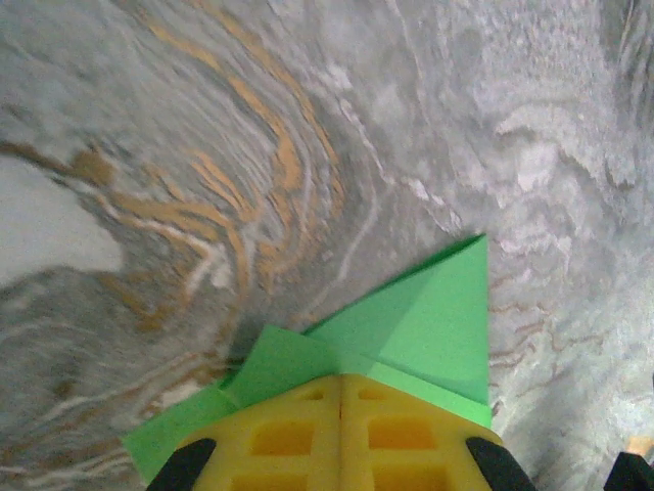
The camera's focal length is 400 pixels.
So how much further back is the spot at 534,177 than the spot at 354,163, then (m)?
0.046
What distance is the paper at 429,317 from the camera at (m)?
0.111
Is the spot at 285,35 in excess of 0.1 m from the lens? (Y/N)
N
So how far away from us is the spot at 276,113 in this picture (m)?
0.071
